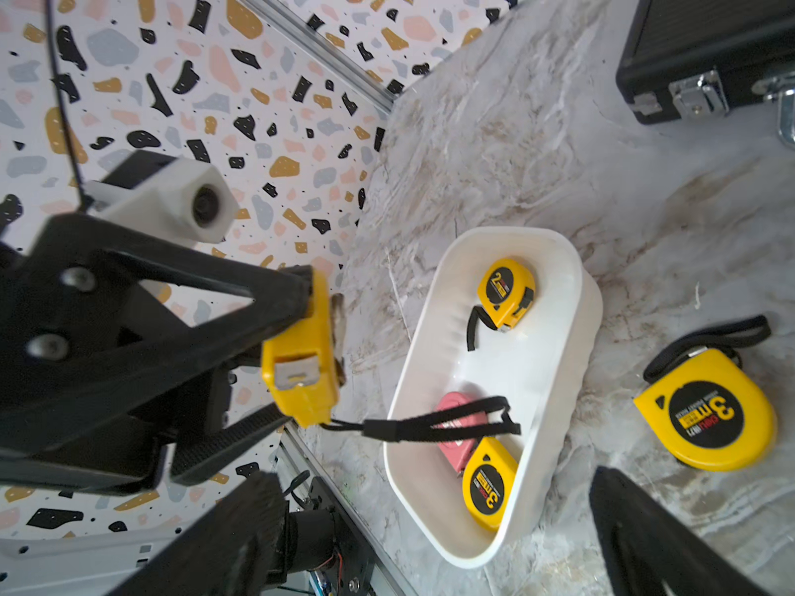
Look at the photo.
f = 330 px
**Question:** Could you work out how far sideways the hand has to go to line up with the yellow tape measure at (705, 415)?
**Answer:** right: 15 centimeters

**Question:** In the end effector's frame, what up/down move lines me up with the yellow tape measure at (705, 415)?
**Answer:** down: 5 centimeters

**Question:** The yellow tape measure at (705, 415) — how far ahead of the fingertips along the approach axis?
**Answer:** ~8 centimeters

